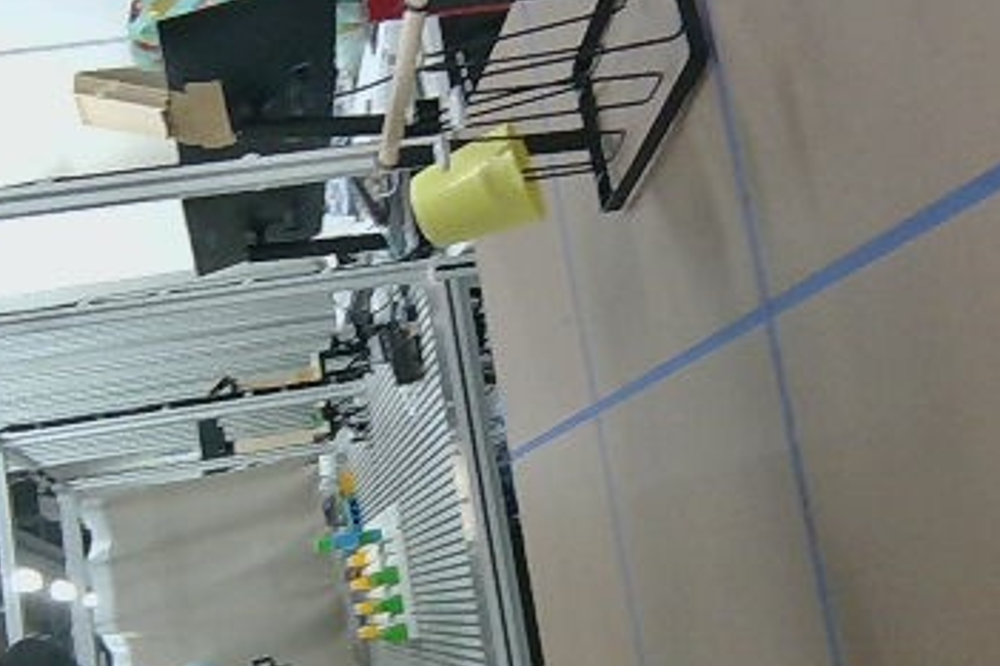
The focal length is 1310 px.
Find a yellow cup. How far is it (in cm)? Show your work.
Pixel: (468, 197)
Edge pixels: (415, 208), (526, 171)
Size in pixels = √((526 - 415)² + (208 - 171)²) = 117 px
Actual size ≈ 8.5 cm
Depth = focal length · actual size / size in pixels = 1310 · 8.5 / 117 = 95.2 cm
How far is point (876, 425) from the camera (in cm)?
67.9
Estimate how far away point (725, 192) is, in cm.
82.5
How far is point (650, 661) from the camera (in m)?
1.142
